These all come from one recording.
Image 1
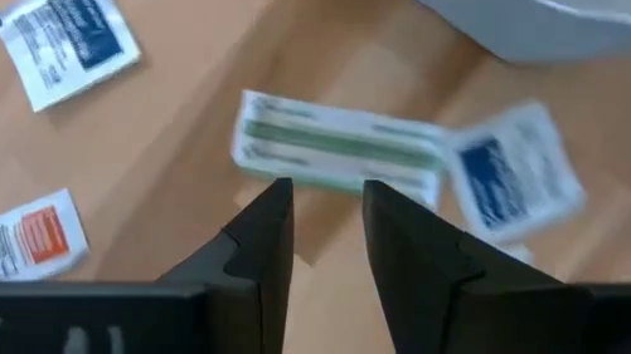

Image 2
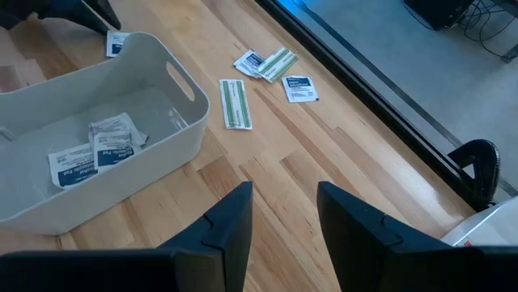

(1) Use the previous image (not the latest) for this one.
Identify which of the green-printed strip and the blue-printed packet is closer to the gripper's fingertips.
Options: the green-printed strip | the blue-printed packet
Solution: the green-printed strip
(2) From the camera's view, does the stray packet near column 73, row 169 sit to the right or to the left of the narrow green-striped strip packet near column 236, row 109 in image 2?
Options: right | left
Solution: left
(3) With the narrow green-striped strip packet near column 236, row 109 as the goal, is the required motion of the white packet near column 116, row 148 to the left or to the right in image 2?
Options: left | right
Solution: right
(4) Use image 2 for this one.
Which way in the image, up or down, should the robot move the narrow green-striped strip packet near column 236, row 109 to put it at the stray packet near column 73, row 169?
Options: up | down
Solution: down
